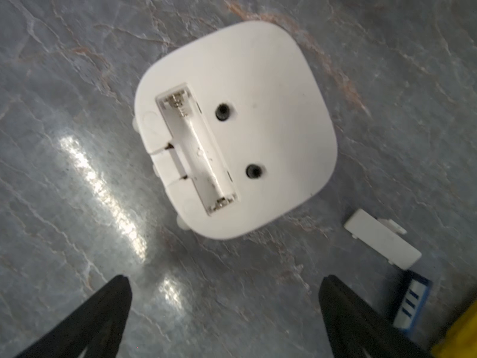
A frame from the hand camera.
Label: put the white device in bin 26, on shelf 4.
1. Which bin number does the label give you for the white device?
Bin 26
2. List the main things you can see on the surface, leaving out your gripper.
White plastic device, small white cover, blue-and-black battery-like item, something yellow
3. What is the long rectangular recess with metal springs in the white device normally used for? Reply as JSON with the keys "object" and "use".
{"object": "battery compartment", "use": "holding batteries that power the device"}
4. Work out how far the object @ (x=275, y=133) is from the camera's viewpoint. Roughly is fine.
I'd estimate 4 inches.
5. How wide does the object @ (x=275, y=133) measure? Roughly is fine.
Around 3 inches across.
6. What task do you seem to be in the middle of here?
Changing or fitting a device's battery
